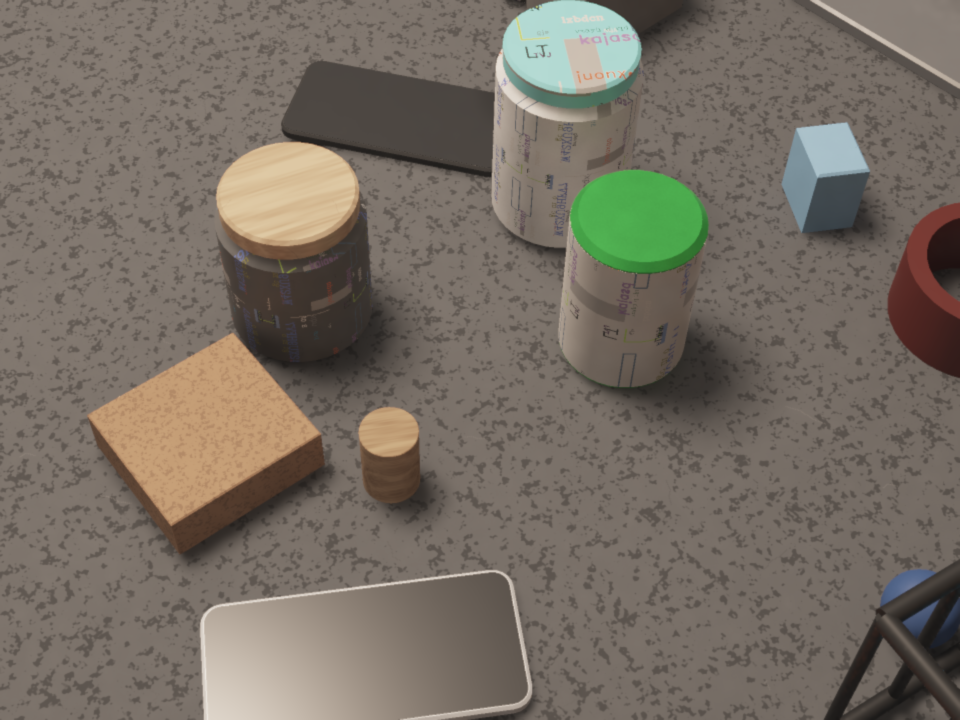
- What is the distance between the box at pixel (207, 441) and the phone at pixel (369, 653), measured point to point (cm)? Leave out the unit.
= 14.5
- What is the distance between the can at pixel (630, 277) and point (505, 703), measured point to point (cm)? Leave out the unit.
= 22.6
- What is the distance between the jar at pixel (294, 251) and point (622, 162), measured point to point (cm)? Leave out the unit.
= 21.2
